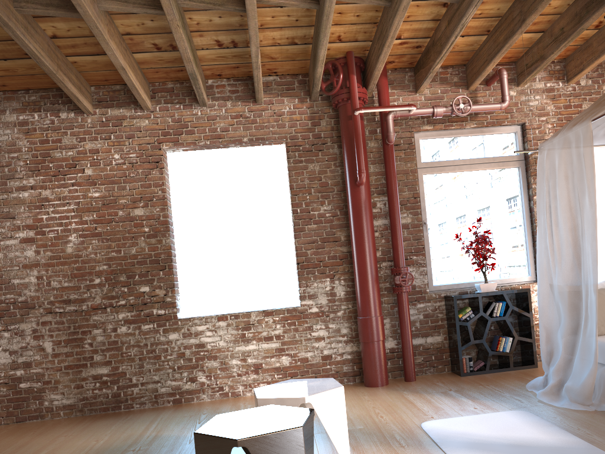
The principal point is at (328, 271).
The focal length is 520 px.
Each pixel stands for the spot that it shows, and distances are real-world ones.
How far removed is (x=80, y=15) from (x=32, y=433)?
11.8 ft

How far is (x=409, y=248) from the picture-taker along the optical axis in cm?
570

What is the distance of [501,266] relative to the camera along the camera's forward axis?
19.4 feet

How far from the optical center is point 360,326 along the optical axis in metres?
5.38

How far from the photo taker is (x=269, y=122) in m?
5.58

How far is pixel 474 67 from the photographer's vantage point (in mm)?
5578

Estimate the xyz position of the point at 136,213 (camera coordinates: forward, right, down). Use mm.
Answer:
(5428, -1999, -608)

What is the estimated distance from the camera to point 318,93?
5463 millimetres

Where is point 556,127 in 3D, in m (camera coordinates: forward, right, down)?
(5.90, 2.58, -1.64)

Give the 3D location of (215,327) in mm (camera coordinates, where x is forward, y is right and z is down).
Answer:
(5480, -1187, 585)

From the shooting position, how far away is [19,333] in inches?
208

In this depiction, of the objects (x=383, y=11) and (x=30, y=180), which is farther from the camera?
(x=30, y=180)

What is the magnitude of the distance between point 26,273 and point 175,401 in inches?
78.6

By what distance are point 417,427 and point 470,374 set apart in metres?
1.80

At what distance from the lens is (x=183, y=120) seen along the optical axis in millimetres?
5495

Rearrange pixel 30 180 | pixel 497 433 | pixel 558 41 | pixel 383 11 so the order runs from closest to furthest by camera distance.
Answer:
pixel 497 433 → pixel 383 11 → pixel 558 41 → pixel 30 180

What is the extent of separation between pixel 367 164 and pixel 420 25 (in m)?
1.37

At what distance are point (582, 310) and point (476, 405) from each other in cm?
113

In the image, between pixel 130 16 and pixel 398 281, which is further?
pixel 398 281

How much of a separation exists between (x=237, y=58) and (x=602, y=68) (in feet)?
13.5

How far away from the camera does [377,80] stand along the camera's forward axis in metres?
5.49

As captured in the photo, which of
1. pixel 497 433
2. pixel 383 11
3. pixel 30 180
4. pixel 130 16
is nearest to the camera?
pixel 497 433

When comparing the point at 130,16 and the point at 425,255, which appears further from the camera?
the point at 425,255
